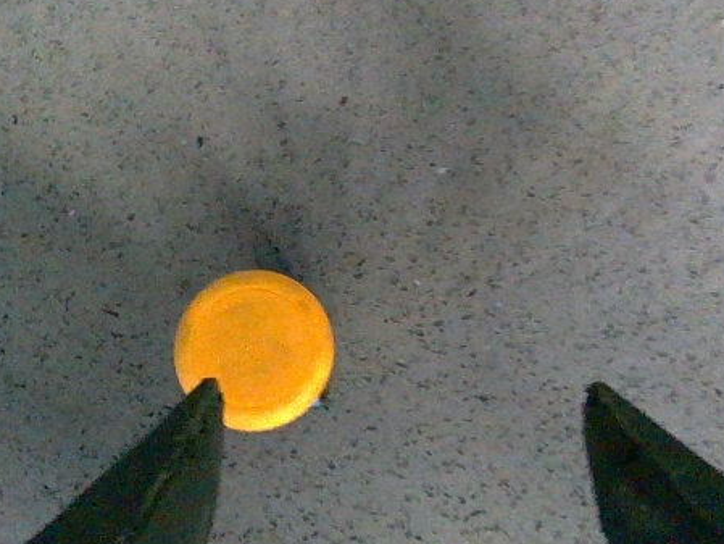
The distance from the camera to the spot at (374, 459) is 8.7 in.
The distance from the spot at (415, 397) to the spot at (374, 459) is 1.0 in.
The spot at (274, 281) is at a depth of 6.3 in.
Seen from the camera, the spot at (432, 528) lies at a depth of 8.6 in.
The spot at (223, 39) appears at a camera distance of 9.9 in.
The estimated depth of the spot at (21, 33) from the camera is 9.8 in.
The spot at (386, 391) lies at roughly 8.9 in from the camera.
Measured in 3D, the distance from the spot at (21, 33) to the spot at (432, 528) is 9.6 in.
